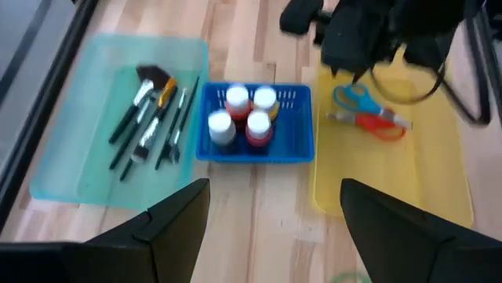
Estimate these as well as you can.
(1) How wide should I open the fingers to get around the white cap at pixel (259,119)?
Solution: about 2.6 cm
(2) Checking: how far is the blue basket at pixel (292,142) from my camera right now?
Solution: about 39.3 cm
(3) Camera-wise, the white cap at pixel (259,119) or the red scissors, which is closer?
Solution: the white cap
